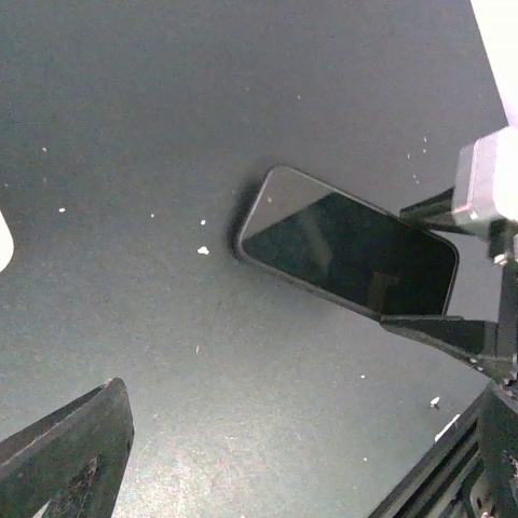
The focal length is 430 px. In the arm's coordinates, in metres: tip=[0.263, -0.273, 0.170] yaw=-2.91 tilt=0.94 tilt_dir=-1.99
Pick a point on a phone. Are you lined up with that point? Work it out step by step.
Phone: pixel (338, 247)
Where the gripper would land, going straight down: (107, 383)
Offset right in the image ≈ 0.123 m
Offset up in the image ≈ 0.087 m
Image right, in the arm's axes = (cos(yaw), sin(yaw)) = (cos(-2.91), sin(-2.91)) = (-0.973, -0.230)
Image up, in the arm's axes = (-sin(yaw), cos(yaw)) = (0.230, -0.973)
Move = offset right * image right + offset up * image up = 0.123 * (-0.973, -0.230) + 0.087 * (0.230, -0.973) = (-0.100, -0.113) m
Target = tip + move = (0.263, -0.273) + (-0.100, -0.113) = (0.163, -0.386) m
Distance to move = sqrt((-0.100)^2 + (-0.113)^2) = 0.151 m
Lined up (within 0.02 m)? 0.151 >= 0.02, so no
